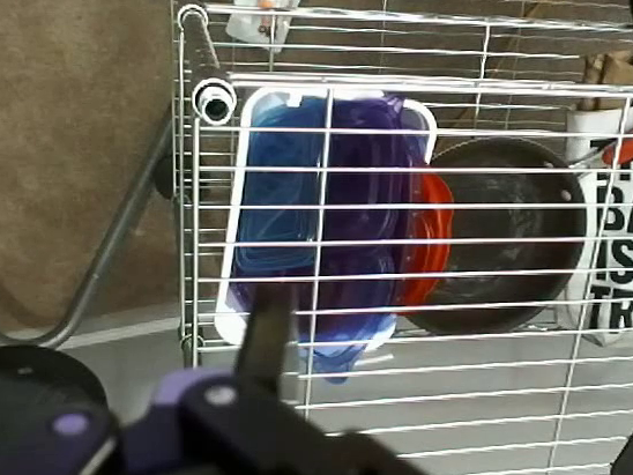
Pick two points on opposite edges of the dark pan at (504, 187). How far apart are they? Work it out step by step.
True size ≈ 21.7 cm
Edge pixels: (485, 331), (518, 139)
Apparent size = √((518 - 485)² + (331 - 139)²) = 195 px
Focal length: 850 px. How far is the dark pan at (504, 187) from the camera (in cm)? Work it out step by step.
Depth = focal length · true size / apparent size = 850 · 21.7 / 195 = 94.6 cm
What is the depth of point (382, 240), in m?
0.82
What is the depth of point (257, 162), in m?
0.80
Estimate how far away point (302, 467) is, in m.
0.09
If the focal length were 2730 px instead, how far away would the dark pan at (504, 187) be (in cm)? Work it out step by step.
Depth = focal length · true size / apparent size = 2730 · 21.7 / 195 = 303.8 cm
